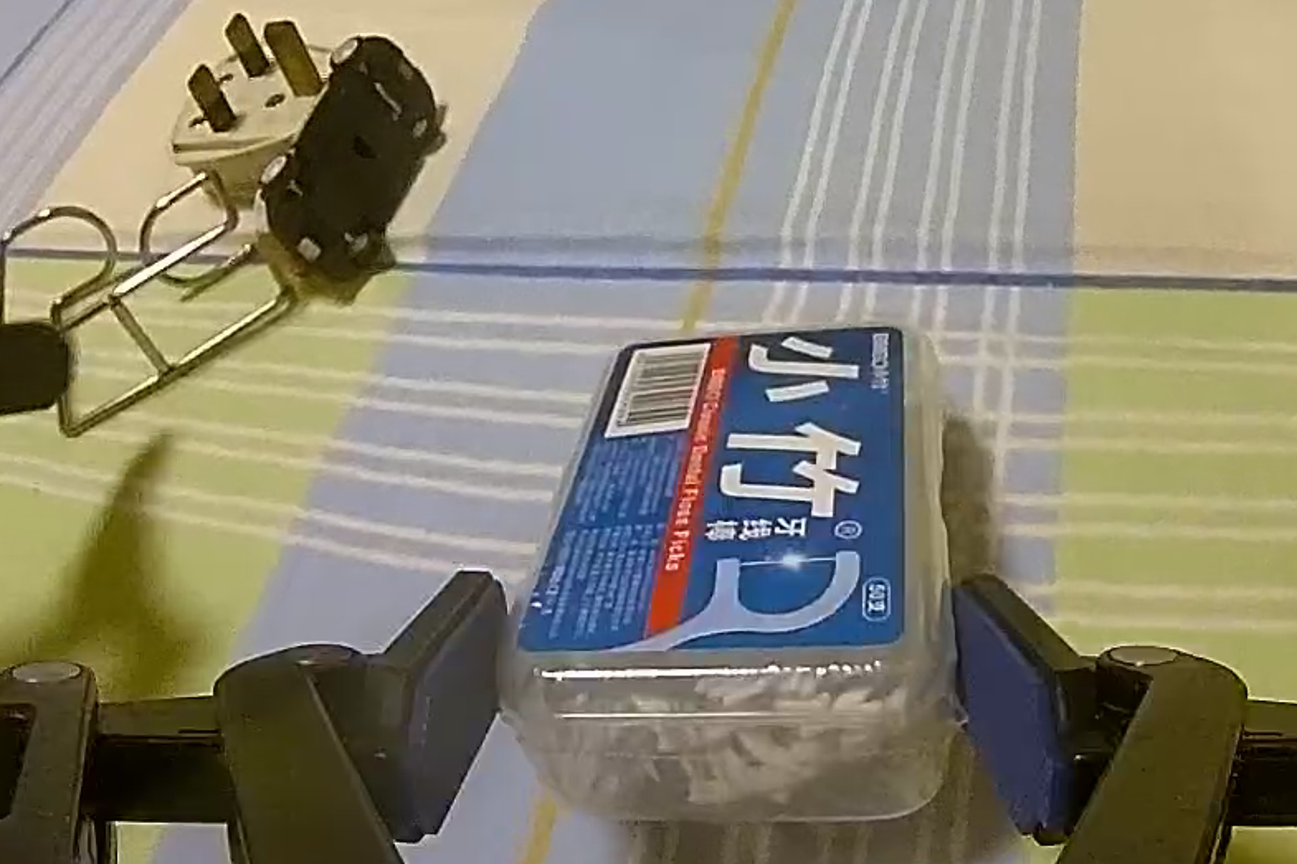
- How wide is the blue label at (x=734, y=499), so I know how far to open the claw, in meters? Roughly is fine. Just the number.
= 0.04
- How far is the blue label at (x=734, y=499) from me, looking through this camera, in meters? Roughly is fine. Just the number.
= 0.14
